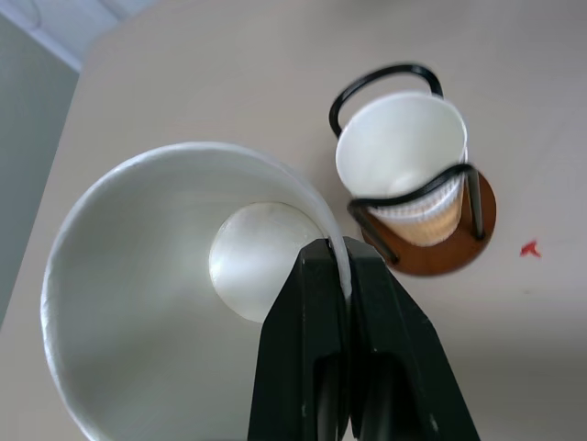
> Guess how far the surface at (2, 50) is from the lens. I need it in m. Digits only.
0.773
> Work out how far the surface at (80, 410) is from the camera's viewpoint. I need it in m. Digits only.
0.074
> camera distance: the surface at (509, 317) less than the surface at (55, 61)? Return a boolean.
true
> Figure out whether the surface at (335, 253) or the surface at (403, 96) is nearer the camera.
surface at (335, 253)
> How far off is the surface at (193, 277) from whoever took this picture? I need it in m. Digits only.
0.140
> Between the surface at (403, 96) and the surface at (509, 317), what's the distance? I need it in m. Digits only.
0.165
